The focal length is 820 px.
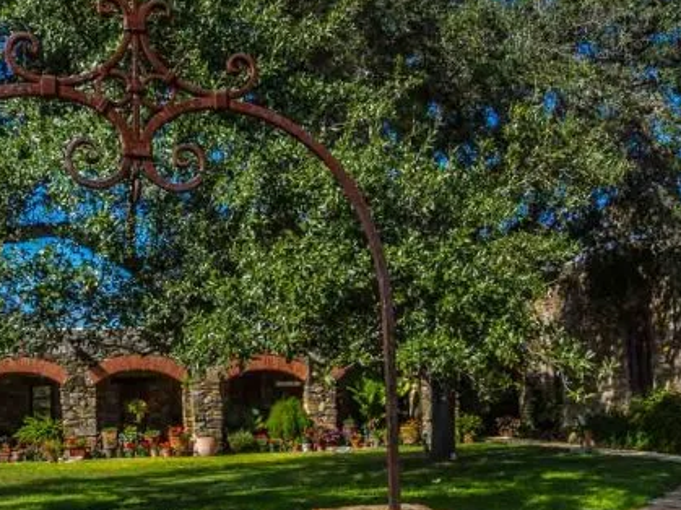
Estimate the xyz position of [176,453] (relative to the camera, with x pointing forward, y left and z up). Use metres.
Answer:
(19.07, 3.94, -4.77)

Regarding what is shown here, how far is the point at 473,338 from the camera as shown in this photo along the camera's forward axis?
496 cm

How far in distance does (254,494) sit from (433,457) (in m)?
4.67

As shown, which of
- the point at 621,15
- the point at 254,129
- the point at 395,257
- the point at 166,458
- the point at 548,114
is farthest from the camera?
the point at 166,458

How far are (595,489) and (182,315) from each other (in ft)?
23.1

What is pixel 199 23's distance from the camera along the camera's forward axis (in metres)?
6.56

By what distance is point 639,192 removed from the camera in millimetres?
14842

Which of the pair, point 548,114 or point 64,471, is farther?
point 64,471

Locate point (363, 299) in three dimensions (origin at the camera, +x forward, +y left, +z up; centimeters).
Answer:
(510, -13, -29)

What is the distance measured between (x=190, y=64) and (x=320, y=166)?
1.28m

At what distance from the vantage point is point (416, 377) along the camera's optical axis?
16.2 feet

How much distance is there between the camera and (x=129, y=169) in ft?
11.3

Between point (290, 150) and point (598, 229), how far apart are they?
1176 cm

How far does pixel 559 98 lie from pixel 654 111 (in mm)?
1485

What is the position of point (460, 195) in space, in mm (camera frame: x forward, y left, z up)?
(5731, -804, 376)

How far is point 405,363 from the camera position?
4740 millimetres

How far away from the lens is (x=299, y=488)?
11409 mm

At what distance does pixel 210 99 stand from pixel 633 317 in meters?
17.4

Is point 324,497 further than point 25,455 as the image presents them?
No

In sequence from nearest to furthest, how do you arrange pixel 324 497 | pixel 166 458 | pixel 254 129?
pixel 254 129, pixel 324 497, pixel 166 458

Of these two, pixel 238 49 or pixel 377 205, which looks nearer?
pixel 377 205

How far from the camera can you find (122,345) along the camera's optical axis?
7059 millimetres

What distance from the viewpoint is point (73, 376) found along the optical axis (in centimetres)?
1922
